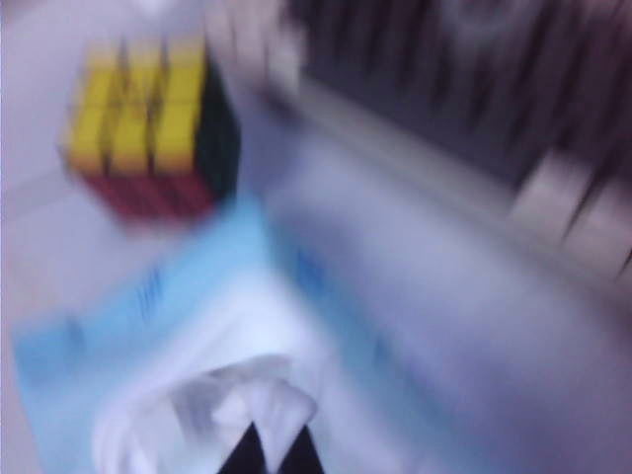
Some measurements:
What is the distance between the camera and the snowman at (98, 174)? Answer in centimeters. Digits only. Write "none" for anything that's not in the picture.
none

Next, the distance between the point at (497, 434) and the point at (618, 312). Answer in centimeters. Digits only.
7.8

